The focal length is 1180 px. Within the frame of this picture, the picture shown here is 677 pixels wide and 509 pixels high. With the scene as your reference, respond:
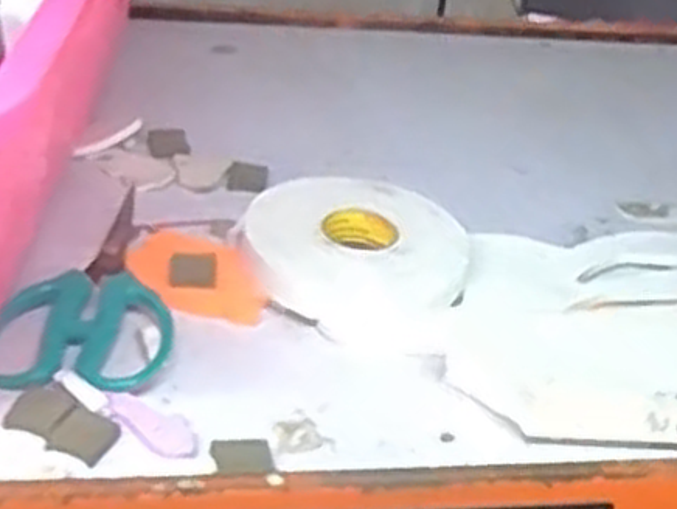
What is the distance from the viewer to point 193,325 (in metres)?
0.59

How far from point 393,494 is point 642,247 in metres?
0.27

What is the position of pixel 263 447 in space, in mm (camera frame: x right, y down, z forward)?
(-32, 83, 508)

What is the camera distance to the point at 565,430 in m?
0.54

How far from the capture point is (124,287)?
0.58 metres

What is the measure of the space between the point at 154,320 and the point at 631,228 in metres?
0.31

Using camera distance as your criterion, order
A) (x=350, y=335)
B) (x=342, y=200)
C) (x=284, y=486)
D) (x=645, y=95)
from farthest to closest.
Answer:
(x=645, y=95) > (x=342, y=200) > (x=350, y=335) > (x=284, y=486)

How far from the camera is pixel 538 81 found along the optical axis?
0.91 metres

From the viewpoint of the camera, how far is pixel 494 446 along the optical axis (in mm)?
539

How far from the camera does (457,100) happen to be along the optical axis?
0.87 meters

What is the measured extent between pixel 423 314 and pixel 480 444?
83 mm

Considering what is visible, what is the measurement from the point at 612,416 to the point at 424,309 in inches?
4.42

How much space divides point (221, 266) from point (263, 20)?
40.5cm

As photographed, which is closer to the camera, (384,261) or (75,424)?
(75,424)

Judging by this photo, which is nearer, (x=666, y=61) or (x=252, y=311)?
(x=252, y=311)

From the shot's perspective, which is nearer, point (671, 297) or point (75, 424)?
point (75, 424)

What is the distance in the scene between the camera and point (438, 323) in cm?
59.0

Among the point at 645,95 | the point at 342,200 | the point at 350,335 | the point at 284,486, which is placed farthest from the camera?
the point at 645,95

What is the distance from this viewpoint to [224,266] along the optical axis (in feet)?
2.01

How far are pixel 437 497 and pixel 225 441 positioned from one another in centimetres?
9.4

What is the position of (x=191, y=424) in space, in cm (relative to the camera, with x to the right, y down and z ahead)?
(-6.5, 7.5, 51.9)

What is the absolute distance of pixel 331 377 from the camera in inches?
22.13

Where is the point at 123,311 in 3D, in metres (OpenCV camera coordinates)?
(-0.106, 0.028, 0.578)
